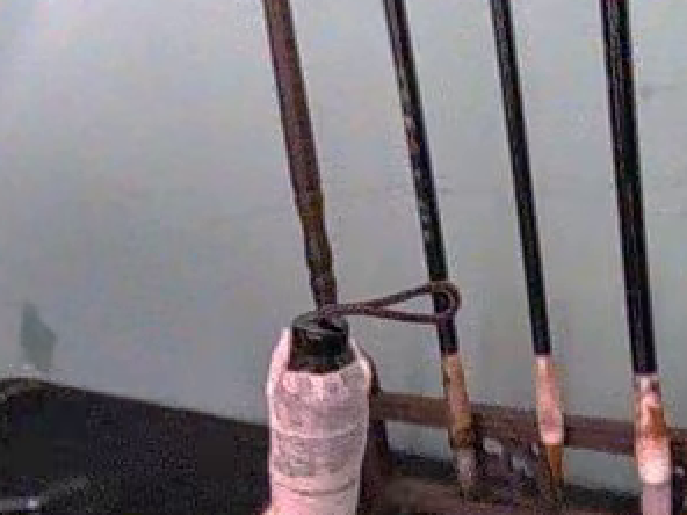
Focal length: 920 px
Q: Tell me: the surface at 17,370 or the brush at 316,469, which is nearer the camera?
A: brush at 316,469
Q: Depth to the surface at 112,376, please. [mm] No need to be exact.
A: 812
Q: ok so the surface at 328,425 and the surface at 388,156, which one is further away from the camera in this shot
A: surface at 388,156
